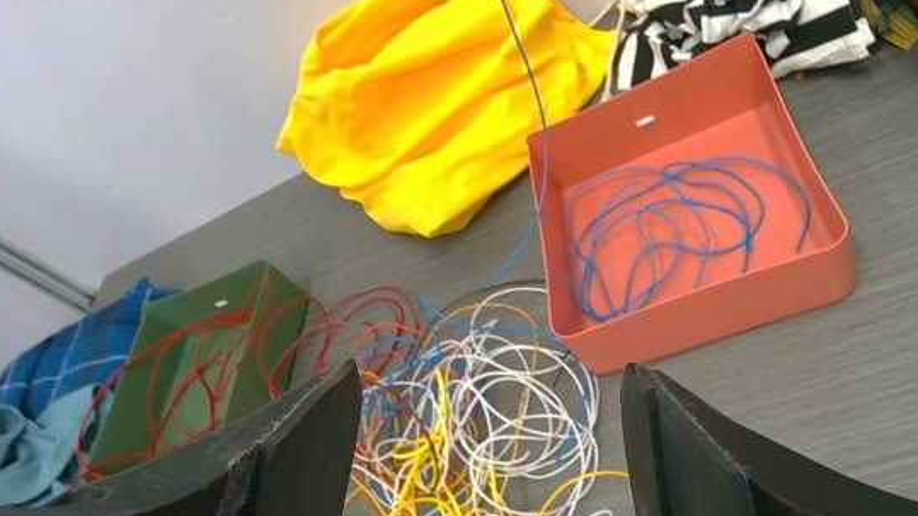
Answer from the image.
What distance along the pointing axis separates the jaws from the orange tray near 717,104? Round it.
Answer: About 37 centimetres, forward only.
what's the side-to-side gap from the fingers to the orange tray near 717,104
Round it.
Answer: Probably 17 centimetres to the right.
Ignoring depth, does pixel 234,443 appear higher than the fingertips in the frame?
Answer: No.
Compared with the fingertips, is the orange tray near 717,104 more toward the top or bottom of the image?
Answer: The orange tray near 717,104 is nearer the top of the image than the fingertips.
